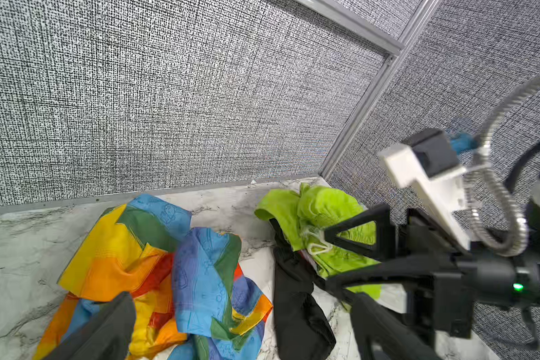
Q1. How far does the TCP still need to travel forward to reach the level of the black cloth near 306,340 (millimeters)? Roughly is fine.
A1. 176 millimetres

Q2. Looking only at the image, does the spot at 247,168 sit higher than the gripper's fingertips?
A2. yes

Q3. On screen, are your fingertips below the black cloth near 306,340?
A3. no

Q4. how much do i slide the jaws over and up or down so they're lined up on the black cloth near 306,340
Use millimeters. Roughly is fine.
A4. 122 millimetres right / 348 millimetres down

